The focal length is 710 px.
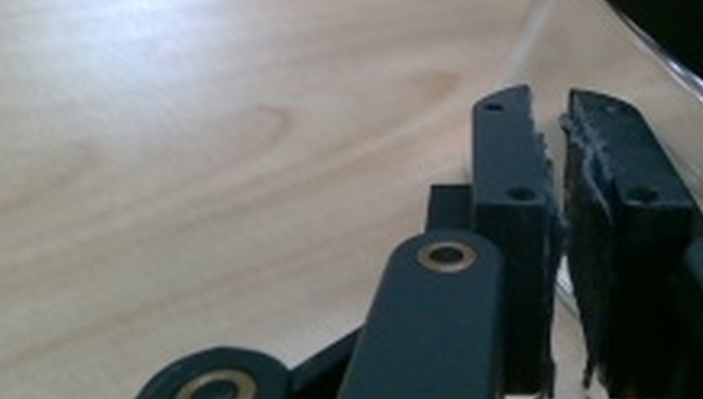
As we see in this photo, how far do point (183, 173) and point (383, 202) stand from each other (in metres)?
0.043

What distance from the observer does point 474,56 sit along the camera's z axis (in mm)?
201

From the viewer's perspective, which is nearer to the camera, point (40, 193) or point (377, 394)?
point (377, 394)

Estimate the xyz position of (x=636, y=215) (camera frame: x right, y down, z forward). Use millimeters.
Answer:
(31, 2, 74)

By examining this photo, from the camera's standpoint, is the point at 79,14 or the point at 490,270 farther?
the point at 79,14

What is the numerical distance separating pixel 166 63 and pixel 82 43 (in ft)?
0.062

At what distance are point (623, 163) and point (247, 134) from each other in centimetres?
10.2

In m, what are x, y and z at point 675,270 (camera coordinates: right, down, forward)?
(0.036, 0.008, 0.074)

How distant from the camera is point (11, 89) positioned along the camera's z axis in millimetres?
163

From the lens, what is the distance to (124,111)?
0.165 metres

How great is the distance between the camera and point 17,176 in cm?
15.0

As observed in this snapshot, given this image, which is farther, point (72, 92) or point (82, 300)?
point (72, 92)

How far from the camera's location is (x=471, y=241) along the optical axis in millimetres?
73

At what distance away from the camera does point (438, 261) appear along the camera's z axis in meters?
0.073

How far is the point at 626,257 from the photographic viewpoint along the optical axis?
0.247ft

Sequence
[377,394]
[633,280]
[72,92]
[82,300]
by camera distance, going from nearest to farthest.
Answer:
[377,394]
[633,280]
[82,300]
[72,92]

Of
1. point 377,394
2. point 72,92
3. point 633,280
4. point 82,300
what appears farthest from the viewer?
point 72,92

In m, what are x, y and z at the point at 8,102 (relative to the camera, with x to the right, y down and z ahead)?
(-0.070, -0.021, 0.161)

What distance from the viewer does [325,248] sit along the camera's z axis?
0.151 meters

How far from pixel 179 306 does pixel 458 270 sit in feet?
0.264

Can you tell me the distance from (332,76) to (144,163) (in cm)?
5.3

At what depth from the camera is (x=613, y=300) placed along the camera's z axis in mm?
77
